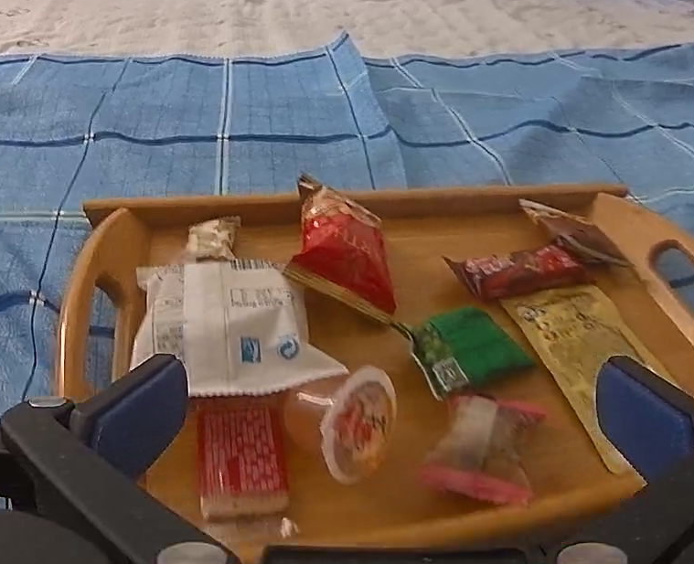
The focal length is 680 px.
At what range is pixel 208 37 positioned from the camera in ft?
2.463

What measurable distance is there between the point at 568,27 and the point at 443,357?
0.772 m

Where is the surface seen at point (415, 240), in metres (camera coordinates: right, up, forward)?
(0.042, 0.025, 0.420)

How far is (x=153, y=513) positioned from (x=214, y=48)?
712 millimetres

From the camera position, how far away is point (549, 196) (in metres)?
0.455

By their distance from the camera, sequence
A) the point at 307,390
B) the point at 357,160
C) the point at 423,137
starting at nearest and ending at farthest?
the point at 307,390, the point at 357,160, the point at 423,137

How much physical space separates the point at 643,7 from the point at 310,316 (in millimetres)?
995

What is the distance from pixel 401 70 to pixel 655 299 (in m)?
0.409

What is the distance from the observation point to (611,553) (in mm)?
63

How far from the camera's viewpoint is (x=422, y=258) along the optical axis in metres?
0.406

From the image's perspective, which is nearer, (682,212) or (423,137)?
(682,212)

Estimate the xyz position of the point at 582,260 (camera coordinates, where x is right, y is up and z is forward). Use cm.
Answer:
(14.5, 1.1, 40.5)

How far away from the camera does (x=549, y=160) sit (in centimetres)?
53.0

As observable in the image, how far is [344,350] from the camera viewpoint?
33.9 centimetres

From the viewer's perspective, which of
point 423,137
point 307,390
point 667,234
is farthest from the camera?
point 423,137

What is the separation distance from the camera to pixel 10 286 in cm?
34.0

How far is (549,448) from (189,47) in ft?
1.954

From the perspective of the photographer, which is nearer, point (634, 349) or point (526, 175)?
point (634, 349)

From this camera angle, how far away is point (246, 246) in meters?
0.402

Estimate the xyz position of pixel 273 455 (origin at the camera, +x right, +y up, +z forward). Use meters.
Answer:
(-0.030, -0.071, 0.274)

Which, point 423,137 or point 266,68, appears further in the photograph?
point 266,68

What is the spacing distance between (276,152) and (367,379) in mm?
278

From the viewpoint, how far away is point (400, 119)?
56.0 centimetres
